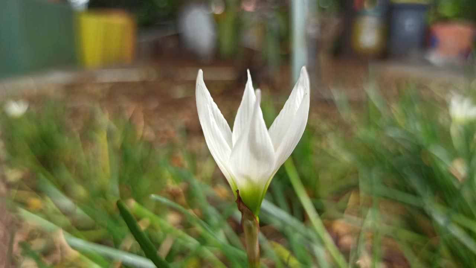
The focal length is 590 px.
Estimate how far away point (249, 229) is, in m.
0.165
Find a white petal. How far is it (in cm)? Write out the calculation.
Position in the image: (214, 128)
Endpoints: (199, 70), (233, 188)
Apparent size = √((233 - 199)² + (188 - 70)²) = 123 px
True size ≈ 3.5 cm
Depth = focal length · true size / apparent size = 590 · 3.5 / 123 = 16.8 cm
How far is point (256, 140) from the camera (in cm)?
15.8
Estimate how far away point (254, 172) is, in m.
0.165
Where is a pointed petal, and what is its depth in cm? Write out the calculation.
Position in the image: (253, 159)
Endpoints: (250, 209), (258, 89)
Apparent size = √((258 - 250)² + (209 - 89)²) = 120 px
True size ≈ 3.3 cm
Depth = focal length · true size / apparent size = 590 · 3.3 / 120 = 16.2 cm
